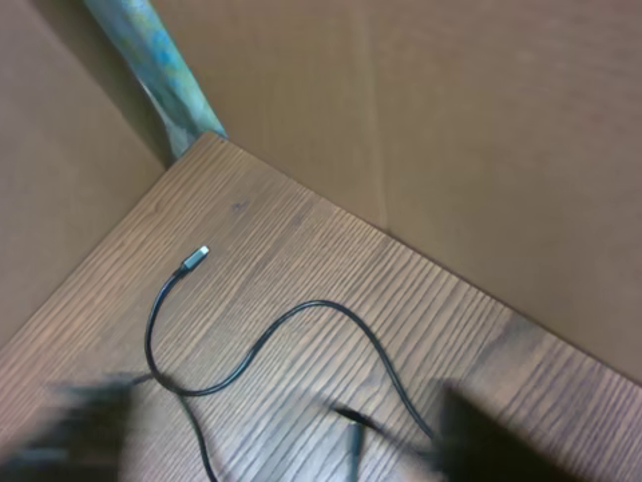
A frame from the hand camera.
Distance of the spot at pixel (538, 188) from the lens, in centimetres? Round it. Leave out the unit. 23
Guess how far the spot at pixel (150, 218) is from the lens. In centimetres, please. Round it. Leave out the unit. 46
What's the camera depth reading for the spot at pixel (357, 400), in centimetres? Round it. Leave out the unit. 36
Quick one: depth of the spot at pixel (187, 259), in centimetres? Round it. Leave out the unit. 42
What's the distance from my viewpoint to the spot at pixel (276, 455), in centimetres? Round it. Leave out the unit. 35
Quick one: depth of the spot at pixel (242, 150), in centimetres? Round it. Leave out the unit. 48
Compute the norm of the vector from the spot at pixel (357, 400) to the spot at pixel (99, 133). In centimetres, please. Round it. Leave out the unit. 33
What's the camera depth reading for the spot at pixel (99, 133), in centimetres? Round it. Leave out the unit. 39
